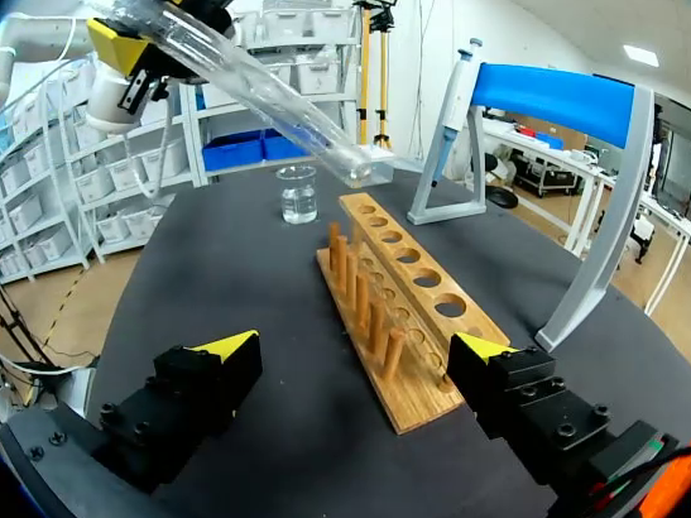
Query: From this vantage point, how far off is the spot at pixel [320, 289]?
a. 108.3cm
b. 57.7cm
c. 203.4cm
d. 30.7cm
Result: d.
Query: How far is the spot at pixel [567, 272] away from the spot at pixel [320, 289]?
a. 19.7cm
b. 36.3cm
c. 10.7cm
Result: b.
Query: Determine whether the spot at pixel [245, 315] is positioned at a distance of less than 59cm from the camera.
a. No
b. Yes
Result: b.
